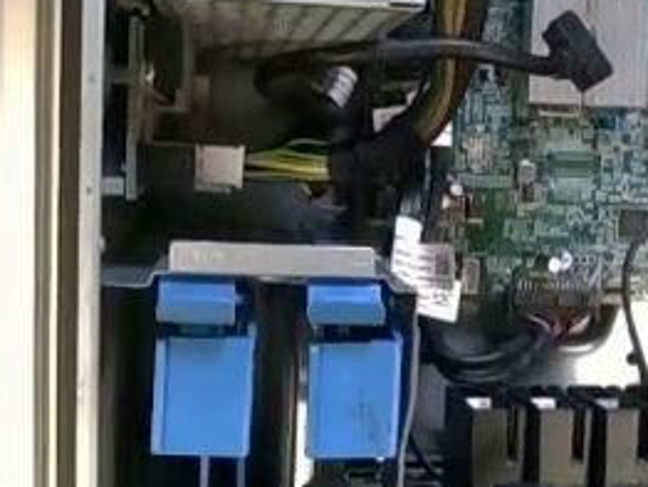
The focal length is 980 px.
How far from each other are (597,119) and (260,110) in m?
0.12

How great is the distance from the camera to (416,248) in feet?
0.97

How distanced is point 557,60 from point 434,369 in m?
0.13

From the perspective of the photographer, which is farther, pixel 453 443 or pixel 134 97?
pixel 453 443

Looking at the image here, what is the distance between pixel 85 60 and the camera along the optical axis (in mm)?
189

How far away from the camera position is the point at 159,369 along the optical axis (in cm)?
21.1

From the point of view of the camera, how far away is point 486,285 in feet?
1.19

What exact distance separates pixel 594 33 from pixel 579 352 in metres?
0.12

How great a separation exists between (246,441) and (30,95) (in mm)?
192

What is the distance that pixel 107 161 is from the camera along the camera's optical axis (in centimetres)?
21.4

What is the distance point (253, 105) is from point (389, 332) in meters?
0.15

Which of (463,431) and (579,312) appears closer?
(463,431)

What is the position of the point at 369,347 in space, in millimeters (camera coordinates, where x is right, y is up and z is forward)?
(10, -23, 216)

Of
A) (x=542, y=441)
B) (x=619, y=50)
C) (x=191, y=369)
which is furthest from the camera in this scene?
(x=619, y=50)

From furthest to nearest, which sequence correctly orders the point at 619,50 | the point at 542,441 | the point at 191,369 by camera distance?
the point at 619,50, the point at 542,441, the point at 191,369

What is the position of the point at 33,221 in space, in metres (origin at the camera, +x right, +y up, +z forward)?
(-0.106, 0.008, 0.359)

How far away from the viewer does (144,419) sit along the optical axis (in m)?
0.22

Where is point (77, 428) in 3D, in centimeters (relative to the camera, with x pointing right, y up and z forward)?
(-5.1, -3.8, 20.2)

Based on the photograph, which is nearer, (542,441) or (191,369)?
(191,369)

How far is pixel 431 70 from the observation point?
275 millimetres

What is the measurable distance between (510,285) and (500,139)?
54 mm

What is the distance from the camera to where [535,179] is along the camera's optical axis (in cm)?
35.9

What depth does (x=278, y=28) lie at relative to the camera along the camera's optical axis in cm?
24.2
